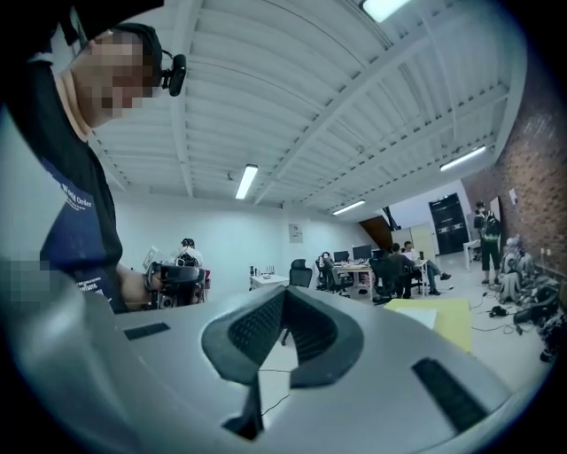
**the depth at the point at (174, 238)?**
2.744 meters

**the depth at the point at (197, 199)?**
3.212 meters

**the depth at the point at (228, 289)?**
3.027 meters

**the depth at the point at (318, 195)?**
3.808 meters

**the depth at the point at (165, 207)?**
2.774 meters

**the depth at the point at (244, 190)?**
2.592 meters

